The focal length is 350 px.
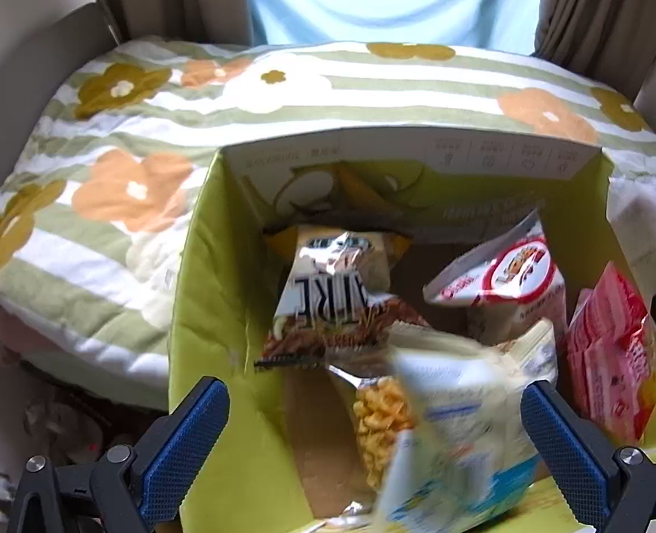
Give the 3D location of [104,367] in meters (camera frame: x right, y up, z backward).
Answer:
(-0.356, -0.150, -0.447)

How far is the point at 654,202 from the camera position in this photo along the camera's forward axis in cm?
9.0

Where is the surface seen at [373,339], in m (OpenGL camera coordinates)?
(0.028, -0.045, -0.213)

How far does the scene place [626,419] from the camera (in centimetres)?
13.5

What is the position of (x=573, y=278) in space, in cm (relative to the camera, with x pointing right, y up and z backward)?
(21.7, -0.9, -25.4)

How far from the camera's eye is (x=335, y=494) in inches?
7.94

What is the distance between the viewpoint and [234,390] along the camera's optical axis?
0.19 metres

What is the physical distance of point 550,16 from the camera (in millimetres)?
806

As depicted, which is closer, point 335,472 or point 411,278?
point 335,472

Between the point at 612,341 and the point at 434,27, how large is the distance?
4.570 ft

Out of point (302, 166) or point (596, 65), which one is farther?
point (596, 65)

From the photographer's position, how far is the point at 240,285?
237 mm

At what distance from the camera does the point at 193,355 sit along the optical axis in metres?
0.16

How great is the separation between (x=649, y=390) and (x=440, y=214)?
21.4 cm

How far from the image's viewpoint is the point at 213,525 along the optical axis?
0.374 ft

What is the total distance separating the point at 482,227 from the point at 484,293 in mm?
121

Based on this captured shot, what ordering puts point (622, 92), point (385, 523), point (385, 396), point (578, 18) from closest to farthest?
1. point (385, 523)
2. point (385, 396)
3. point (578, 18)
4. point (622, 92)

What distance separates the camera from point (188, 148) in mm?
711

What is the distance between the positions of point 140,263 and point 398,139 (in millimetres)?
486

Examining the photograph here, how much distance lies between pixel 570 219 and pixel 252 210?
0.27 metres

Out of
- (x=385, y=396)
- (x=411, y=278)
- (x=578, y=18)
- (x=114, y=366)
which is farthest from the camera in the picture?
(x=578, y=18)

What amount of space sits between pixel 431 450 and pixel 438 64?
1009 millimetres

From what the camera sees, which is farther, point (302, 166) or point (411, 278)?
point (411, 278)
